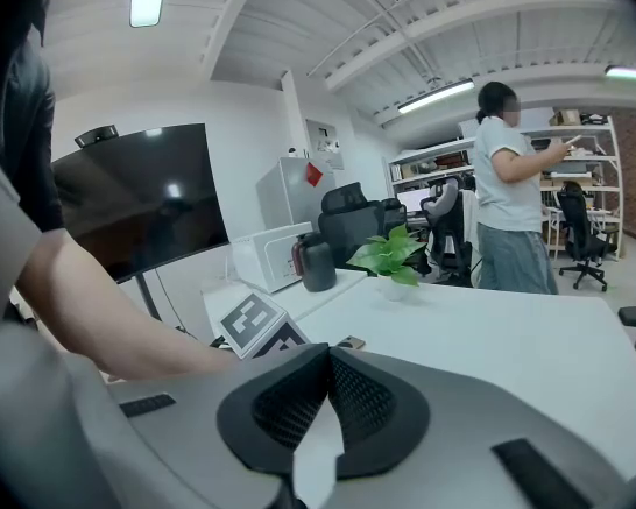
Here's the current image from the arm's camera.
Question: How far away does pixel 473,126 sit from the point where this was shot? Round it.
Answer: about 8 feet

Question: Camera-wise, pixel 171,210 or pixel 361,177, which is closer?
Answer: pixel 171,210

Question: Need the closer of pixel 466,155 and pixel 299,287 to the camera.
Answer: pixel 299,287

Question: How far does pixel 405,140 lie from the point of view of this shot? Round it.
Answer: about 11 feet

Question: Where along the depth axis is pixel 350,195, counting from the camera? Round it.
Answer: about 4 feet

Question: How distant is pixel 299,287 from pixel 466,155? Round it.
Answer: about 17 feet

